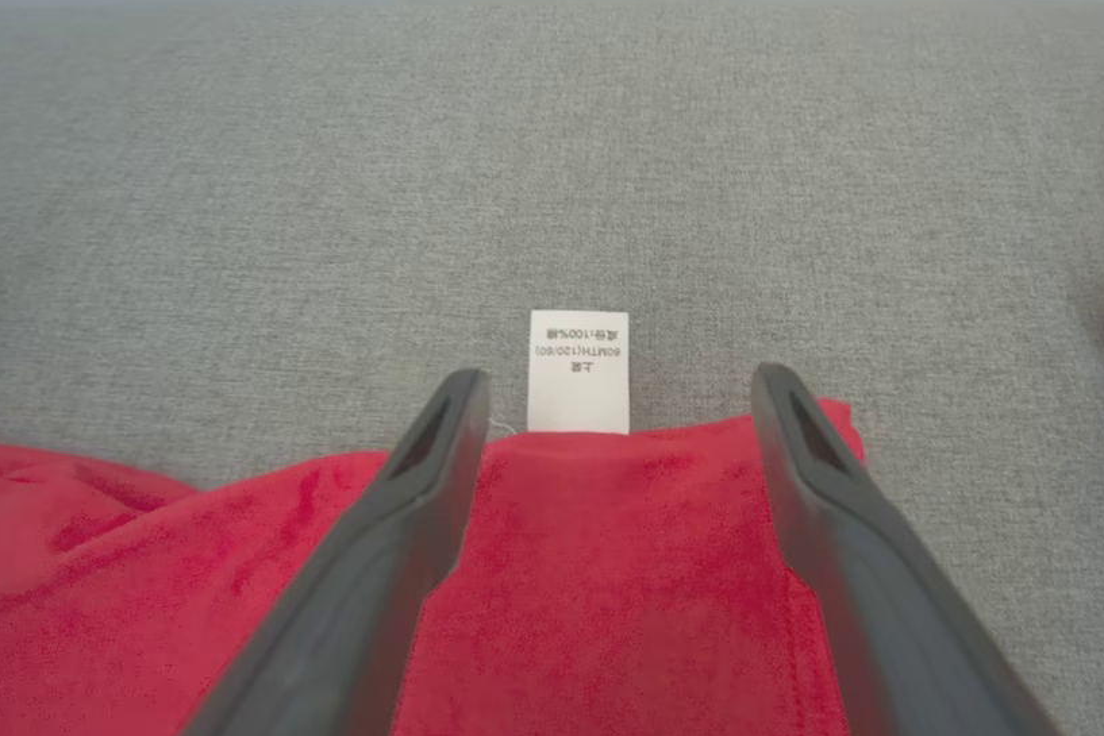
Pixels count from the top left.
(1) How wide does the hand have to open to take the care tag at (580, 372)? In meters, please. Just the number.
Solution: 0.027
